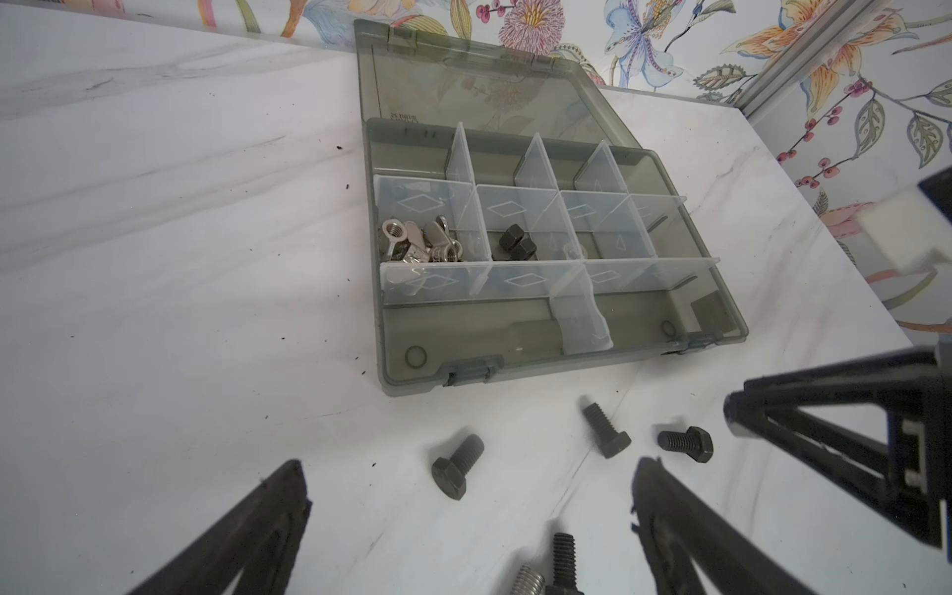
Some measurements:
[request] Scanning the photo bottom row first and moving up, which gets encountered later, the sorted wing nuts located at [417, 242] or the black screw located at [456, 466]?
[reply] The sorted wing nuts.
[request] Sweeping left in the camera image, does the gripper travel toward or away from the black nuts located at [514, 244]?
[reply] Away from.
